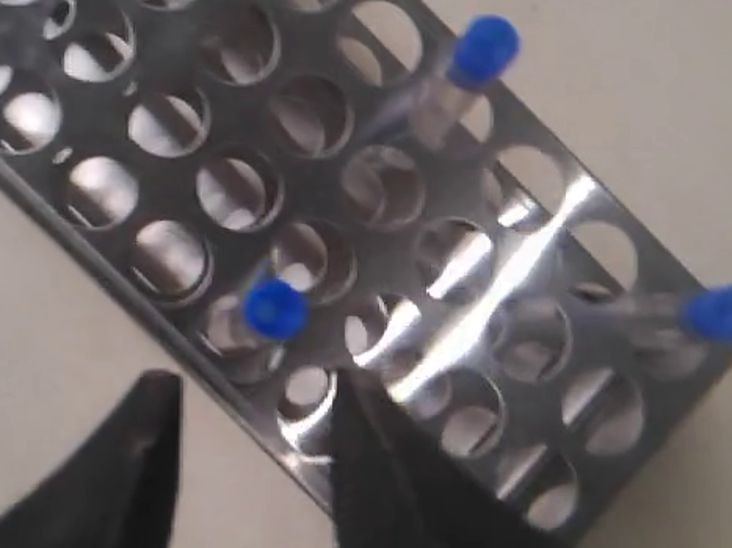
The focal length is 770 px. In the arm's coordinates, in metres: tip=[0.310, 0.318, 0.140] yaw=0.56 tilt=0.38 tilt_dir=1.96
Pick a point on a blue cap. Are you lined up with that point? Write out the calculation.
Blue cap: pixel (276, 309)
Where the gripper would land: (235, 354)
Offset right in the picture: about 0.006 m
Offset up in the picture: about 0.015 m
Picture right, in the arm's axes = (cos(yaw), sin(yaw)) = (cos(0.56), sin(0.56)) = (0.847, 0.531)
Picture up, in the arm's axes = (-sin(yaw), cos(yaw)) = (-0.531, 0.847)
Move = offset right * picture right + offset up * picture up = 0.006 * (0.847, 0.531) + 0.015 * (-0.531, 0.847) = (-0.003, 0.016) m
Goal = tip + move = (0.310, 0.318) + (-0.003, 0.016) = (0.307, 0.334) m
Length of the move = sqrt((-0.003)^2 + 0.016^2) = 0.016 m
Lined up (within 0.02 m)? 0.016 < 0.02, so yes
